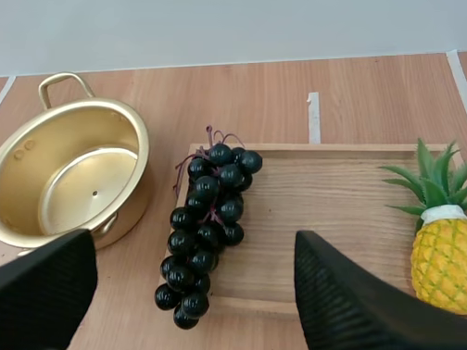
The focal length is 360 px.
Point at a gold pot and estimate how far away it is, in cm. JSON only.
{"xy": [60, 177], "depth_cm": 41.2}
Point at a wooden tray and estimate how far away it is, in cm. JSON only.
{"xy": [326, 190], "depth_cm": 34.5}
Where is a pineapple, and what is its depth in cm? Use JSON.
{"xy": [458, 271], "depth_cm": 23.4}
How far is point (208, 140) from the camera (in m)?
0.41
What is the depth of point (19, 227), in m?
0.34
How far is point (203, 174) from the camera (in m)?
0.33
